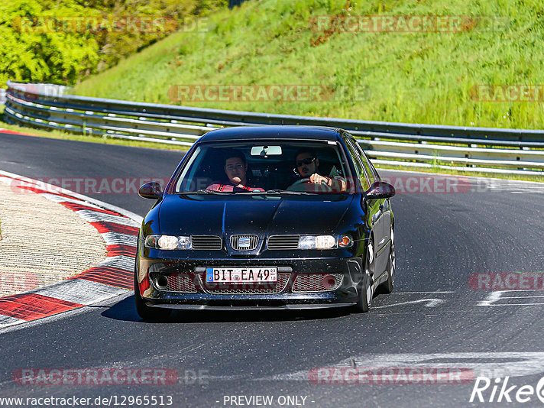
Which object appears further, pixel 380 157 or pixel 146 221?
pixel 380 157

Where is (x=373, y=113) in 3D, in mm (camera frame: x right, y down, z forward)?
(3235, -2893, 59106)

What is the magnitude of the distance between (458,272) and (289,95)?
4920cm

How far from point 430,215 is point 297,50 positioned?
48.3 meters

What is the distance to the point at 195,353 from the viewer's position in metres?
12.2

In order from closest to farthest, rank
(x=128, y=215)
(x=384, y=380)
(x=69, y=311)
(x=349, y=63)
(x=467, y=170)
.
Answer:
(x=384, y=380), (x=69, y=311), (x=128, y=215), (x=467, y=170), (x=349, y=63)

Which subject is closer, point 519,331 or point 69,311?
point 519,331

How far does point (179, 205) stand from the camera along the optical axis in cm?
1502

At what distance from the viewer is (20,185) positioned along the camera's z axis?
102 feet

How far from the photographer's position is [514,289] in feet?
55.4

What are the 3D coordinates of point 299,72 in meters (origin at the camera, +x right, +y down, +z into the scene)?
(1.04, -5.06, 71.00)

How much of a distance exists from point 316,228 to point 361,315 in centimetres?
103

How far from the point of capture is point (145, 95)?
75544 millimetres

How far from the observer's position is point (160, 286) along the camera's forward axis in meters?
14.1

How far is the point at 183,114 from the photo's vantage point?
1942 inches

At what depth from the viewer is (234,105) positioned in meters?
68.1

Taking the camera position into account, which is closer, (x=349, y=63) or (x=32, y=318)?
(x=32, y=318)

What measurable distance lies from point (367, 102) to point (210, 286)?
48334 millimetres

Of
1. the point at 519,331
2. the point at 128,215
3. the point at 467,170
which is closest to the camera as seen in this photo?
the point at 519,331

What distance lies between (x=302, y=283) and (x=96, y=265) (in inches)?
238

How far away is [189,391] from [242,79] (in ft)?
208

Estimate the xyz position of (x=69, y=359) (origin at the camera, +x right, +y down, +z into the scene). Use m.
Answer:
(-1.33, 1.02, 12.10)

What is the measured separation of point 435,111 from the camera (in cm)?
5552
